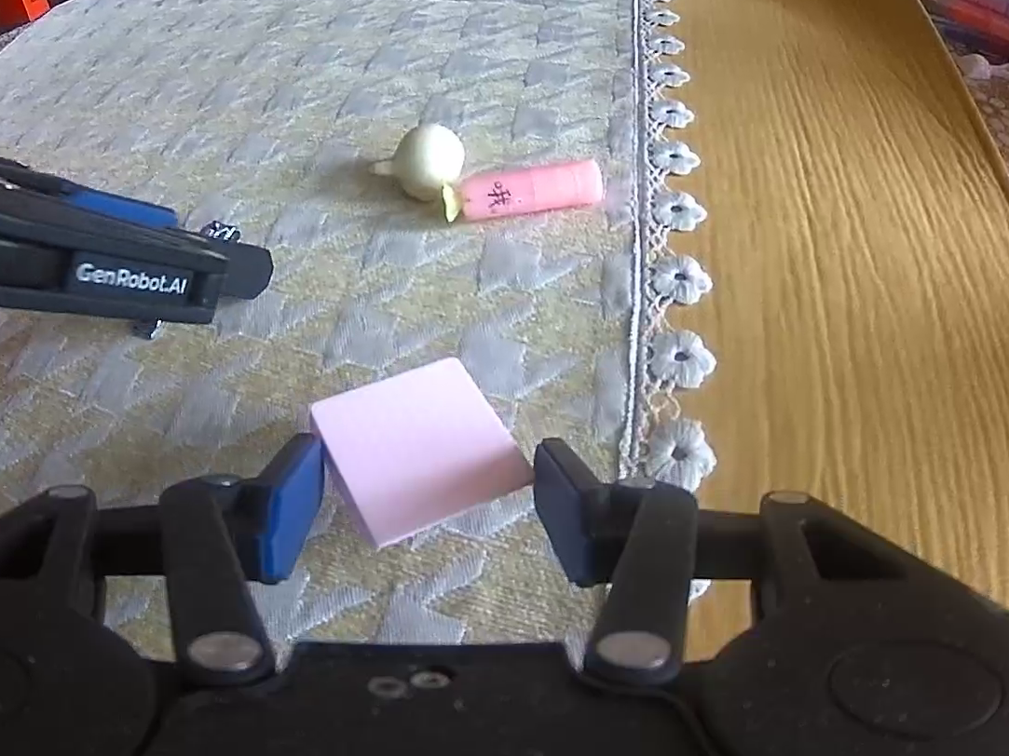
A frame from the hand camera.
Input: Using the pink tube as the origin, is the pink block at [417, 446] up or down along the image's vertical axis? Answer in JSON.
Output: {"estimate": "down"}
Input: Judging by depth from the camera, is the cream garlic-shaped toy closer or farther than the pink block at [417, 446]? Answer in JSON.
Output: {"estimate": "farther"}
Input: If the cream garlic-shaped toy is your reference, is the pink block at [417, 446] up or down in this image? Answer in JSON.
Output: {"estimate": "down"}
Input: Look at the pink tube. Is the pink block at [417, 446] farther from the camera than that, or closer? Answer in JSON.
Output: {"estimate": "closer"}
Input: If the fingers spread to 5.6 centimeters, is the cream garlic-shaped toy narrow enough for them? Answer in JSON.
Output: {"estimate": true}
